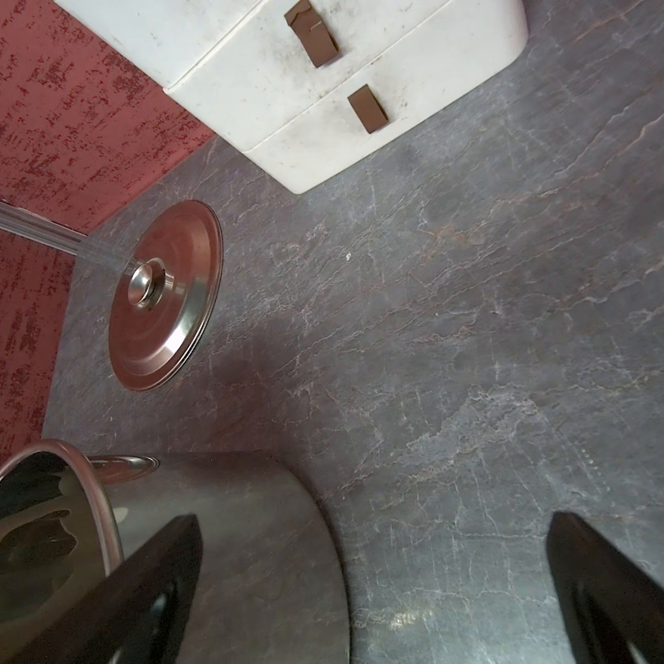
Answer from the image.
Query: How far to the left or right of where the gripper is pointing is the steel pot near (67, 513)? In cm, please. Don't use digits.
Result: left twenty-six centimetres
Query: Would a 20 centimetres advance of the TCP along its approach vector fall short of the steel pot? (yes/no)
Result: no
